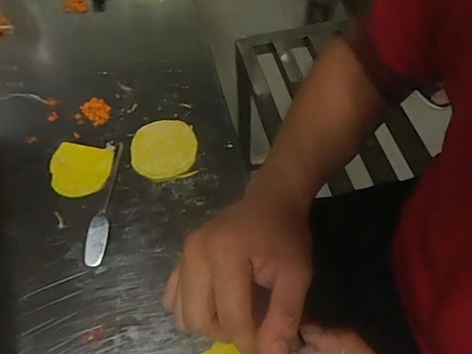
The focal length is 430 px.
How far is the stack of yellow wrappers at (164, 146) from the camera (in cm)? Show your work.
Endpoints: (130, 149), (197, 149)
Actual size ≈ 7.4 cm
Size in the image = 197 − 130 = 67 px
Distance = focal length × actual size ÷ size in the image = 430 × 7.4 ÷ 67 = 47.5 cm
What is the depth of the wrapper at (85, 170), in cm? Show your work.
Endpoints: (49, 167), (112, 167)
Actual size ≈ 6.7 cm
Size in the image = 112 − 49 = 63 px
Distance = focal length × actual size ÷ size in the image = 430 × 6.7 ÷ 63 = 45.7 cm
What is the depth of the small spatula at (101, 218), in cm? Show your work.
Endpoints: (118, 144), (97, 266)
Actual size ≈ 12.6 cm
Size in the image = √((118 − 97)² + (266 − 144)²) = 124 px
Distance = focal length × actual size ÷ size in the image = 430 × 12.6 ÷ 124 = 43.7 cm
